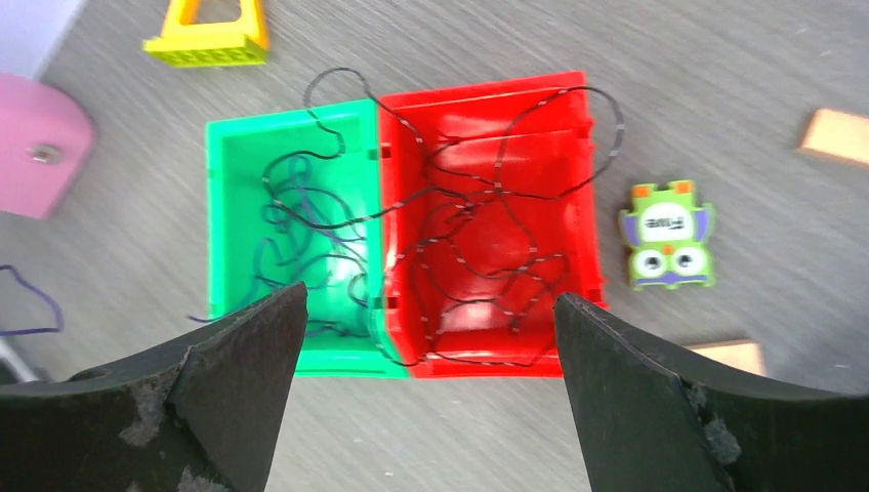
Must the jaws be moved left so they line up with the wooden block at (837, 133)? no
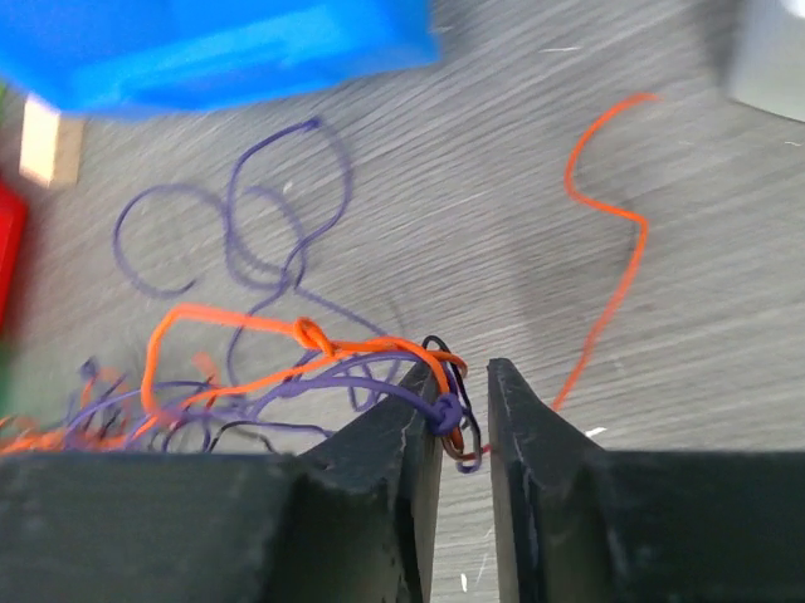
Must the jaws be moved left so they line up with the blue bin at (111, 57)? yes
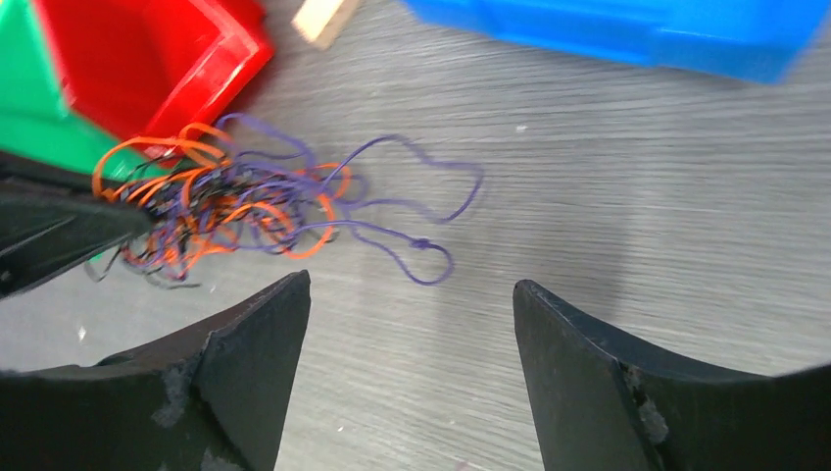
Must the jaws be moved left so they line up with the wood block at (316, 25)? yes
